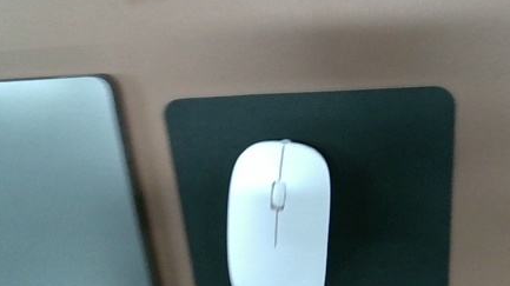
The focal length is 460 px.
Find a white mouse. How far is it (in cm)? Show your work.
Position in the image: (278, 200)
Endpoints: (228, 223), (328, 229)
Size in pixels = √((328 − 228)² + (229 − 223)²) = 100 px
Actual size ≈ 5.6 cm
Depth = focal length × actual size / size in pixels = 460 × 5.6 / 100 = 25.8 cm
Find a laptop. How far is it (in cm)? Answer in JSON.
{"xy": [19, 224], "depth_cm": 29.9}
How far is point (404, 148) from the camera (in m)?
0.246
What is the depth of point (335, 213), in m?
0.268
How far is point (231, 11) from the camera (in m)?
0.239
